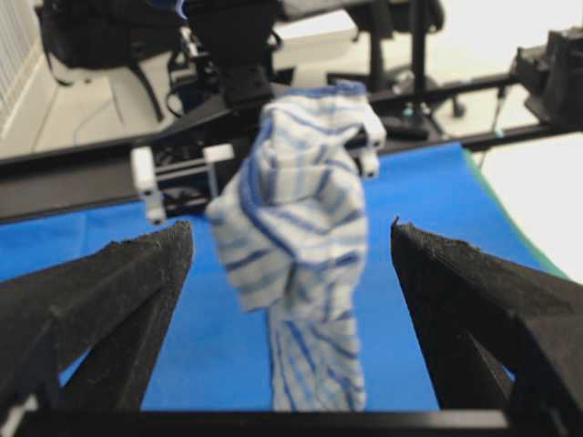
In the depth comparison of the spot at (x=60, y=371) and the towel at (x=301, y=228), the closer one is the spot at (x=60, y=371).
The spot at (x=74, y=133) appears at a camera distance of 103.1 in.
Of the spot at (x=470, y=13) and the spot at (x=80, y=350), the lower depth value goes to the spot at (x=80, y=350).
